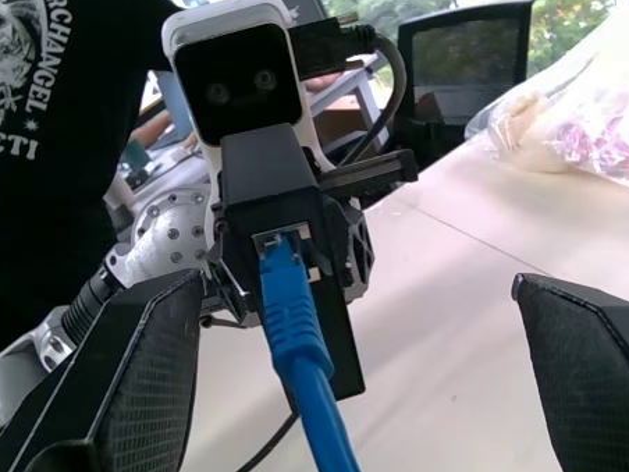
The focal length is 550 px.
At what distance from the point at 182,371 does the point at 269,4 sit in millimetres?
154

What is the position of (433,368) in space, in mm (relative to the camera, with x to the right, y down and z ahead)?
(90, 100, 412)

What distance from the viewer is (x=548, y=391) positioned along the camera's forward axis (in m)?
0.090

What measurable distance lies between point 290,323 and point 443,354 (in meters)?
0.361

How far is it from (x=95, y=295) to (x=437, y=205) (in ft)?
1.357

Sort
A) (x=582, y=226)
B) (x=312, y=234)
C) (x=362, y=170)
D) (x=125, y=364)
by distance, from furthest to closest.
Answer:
(x=582, y=226)
(x=362, y=170)
(x=312, y=234)
(x=125, y=364)

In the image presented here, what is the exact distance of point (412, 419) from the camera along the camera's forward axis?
37.7 cm

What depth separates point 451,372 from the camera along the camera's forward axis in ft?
1.307

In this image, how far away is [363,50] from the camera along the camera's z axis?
0.206m

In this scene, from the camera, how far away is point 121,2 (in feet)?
3.268

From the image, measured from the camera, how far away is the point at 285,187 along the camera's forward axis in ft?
0.429

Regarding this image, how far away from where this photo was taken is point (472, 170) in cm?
64.0

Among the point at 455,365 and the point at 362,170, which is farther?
the point at 455,365

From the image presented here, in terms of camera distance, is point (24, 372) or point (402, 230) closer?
point (24, 372)

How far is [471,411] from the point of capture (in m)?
0.358

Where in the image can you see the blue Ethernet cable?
[302, 386]

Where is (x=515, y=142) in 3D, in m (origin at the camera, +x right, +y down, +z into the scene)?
(0.209, -0.097, 0.576)

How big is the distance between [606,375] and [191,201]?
250 mm
